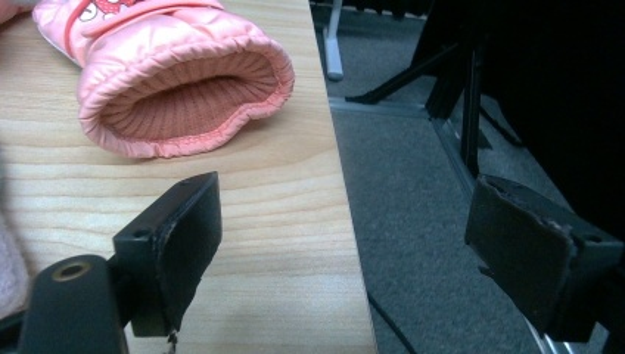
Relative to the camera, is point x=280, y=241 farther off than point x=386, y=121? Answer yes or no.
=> no
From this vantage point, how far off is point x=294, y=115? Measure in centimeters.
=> 20.0 cm
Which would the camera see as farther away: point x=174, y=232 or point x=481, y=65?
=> point x=481, y=65
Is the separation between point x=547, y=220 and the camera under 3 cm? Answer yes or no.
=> no
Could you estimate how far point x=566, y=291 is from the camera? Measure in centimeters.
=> 6.2 cm
